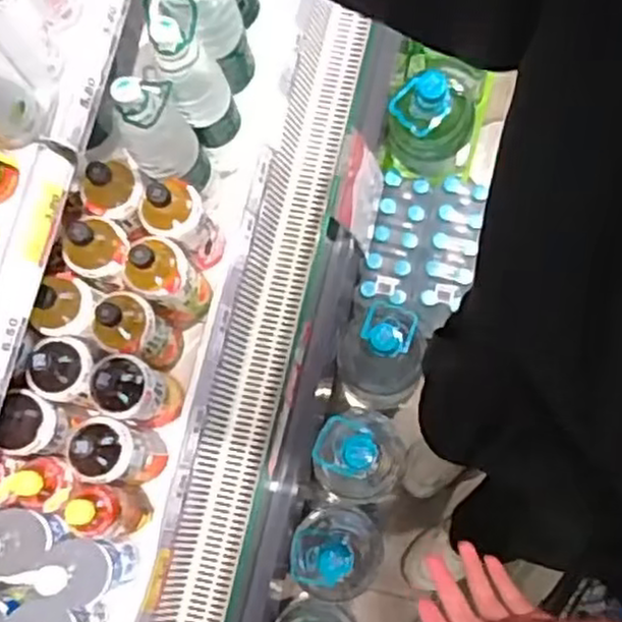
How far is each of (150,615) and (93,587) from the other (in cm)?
17.7

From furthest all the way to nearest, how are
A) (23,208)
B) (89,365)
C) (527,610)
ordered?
(89,365) → (23,208) → (527,610)

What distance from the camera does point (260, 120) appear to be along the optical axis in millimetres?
1337

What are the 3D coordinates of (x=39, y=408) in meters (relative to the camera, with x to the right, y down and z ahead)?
(-0.367, 0.135, 1.052)

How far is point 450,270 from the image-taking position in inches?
55.48

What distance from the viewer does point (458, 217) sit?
146.3cm

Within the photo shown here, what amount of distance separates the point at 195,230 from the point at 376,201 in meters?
0.511

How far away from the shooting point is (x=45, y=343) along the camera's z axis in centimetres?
105.3

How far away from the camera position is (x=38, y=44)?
0.839 meters

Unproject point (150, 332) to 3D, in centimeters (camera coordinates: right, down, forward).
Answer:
(-22.0, 3.1, 106.2)

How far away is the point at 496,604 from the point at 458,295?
90.0cm

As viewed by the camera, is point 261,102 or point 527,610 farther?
point 261,102

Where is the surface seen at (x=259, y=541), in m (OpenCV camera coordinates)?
(-0.104, 0.473, 1.522)

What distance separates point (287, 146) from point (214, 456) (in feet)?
1.830

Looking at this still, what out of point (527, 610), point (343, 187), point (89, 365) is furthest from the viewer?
point (343, 187)

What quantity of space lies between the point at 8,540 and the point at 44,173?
0.477 meters

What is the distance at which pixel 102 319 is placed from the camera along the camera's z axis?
100.0 centimetres

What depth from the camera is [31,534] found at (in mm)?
1016

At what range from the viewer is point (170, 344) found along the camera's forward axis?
1178 mm

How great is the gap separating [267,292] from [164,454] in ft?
1.094

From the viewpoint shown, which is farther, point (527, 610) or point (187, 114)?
point (187, 114)

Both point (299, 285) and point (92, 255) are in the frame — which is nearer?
point (92, 255)

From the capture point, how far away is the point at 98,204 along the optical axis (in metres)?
1.114
